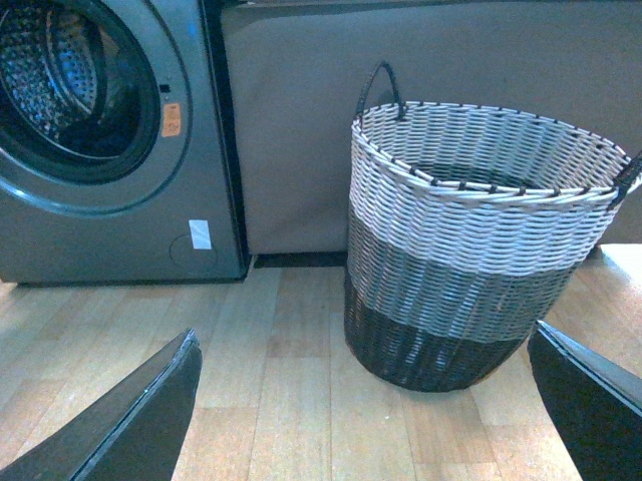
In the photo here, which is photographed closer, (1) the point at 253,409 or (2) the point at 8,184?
(1) the point at 253,409

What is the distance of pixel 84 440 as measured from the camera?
6.5 cm

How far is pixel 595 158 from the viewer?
0.64 m

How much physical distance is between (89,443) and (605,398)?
0.09 m

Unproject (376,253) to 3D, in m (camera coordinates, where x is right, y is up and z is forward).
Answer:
(0.086, -0.012, 0.623)

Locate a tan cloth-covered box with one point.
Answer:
[292, 131]

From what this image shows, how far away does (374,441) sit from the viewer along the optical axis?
65.4 cm

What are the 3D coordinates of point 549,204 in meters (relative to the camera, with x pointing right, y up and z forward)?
(0.282, 0.050, 0.492)

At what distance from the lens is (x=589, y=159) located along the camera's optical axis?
655 millimetres

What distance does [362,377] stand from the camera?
76.6cm

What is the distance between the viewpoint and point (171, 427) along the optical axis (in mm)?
84

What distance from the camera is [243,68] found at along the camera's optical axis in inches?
29.06

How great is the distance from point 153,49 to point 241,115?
0.19 metres

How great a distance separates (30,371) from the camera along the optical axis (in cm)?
78.4

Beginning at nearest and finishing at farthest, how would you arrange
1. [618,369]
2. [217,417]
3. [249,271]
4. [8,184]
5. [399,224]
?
[618,369], [399,224], [217,417], [8,184], [249,271]

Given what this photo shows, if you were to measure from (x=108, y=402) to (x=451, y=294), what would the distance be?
1.862 ft

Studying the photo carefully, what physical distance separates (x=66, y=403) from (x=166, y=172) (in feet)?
1.55

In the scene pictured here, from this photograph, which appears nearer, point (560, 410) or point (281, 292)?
point (560, 410)
